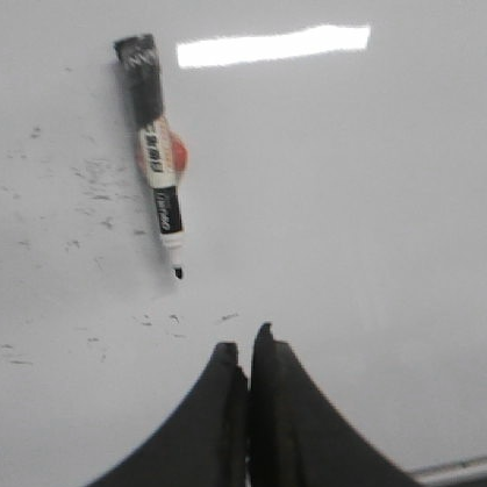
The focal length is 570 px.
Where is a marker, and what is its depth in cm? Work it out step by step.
Position in the image: (136, 51)
Endpoints: (132, 36), (182, 245)
Apparent size = √((182 − 132)² + (245 − 36)²) = 215 px
Actual size ≈ 11.8 cm
Distance from the camera = focal length × actual size ÷ apparent size = 570 × 11.8 ÷ 215 = 31.3 cm
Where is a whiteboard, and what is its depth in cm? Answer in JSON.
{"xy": [406, 198], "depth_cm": 38.5}
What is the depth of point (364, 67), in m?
0.355
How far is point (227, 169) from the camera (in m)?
0.359
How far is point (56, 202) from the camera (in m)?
0.347
